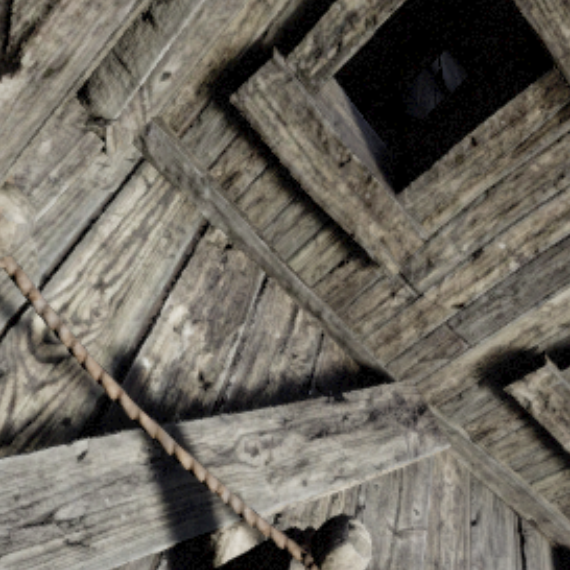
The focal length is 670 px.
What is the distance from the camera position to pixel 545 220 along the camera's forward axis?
12.9 ft

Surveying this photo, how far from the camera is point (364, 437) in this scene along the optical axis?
3821 millimetres

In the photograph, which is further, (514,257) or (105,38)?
(514,257)

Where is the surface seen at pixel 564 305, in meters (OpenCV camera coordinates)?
(1.54, 0.15, 4.17)

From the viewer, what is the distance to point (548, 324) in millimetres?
4234

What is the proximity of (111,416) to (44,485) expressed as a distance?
517 millimetres

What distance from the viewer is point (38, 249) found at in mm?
2869

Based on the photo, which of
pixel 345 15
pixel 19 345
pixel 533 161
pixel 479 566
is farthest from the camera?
pixel 479 566

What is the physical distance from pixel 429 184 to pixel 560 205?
68 cm

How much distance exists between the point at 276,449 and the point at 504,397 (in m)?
1.91

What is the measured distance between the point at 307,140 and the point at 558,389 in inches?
83.8

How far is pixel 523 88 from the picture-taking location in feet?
11.8

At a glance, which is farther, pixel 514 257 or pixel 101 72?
pixel 514 257

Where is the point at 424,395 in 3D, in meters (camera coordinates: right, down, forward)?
(0.88, 0.75, 4.59)

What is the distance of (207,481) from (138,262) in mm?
1487

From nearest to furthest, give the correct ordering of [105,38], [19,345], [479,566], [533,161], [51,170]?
[105,38] → [19,345] → [51,170] → [533,161] → [479,566]

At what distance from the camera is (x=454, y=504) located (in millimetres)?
4481

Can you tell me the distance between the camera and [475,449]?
15.6 ft

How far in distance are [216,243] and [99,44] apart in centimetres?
251

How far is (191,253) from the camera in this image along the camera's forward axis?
373cm

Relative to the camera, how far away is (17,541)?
2039mm

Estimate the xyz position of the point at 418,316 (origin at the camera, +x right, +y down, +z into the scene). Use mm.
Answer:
(775, 215, 4298)
